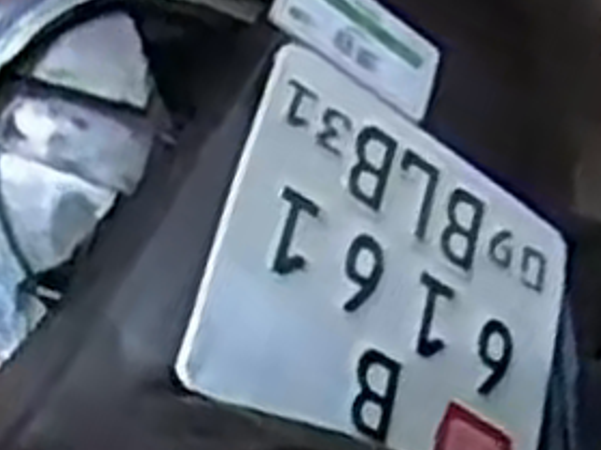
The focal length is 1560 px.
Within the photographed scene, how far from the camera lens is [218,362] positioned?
572 mm

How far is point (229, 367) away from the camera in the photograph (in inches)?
22.61

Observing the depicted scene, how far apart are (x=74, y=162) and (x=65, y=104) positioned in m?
0.028

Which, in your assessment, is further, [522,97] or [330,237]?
[522,97]

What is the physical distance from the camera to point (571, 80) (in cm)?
79.5

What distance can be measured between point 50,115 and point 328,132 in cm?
12.3

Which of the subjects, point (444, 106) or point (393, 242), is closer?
point (393, 242)

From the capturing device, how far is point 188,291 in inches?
23.21

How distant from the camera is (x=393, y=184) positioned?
0.657m

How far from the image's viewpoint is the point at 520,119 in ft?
2.676

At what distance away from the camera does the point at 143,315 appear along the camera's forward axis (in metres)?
0.584

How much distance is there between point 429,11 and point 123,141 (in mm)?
192

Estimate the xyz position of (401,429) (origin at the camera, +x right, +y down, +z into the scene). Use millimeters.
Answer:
(40, 81, 618)

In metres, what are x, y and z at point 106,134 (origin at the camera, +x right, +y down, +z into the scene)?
(-0.083, -0.039, 0.678)

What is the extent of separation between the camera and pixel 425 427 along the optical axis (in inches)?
24.63

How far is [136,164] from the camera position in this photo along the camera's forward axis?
26.49 inches

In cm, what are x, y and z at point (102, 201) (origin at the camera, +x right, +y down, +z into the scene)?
(-8.2, -1.0, 65.9)

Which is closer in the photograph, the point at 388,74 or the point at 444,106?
the point at 388,74

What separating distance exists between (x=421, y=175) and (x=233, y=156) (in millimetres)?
91

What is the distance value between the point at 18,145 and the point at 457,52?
0.796ft

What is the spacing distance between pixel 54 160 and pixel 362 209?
13.4 centimetres
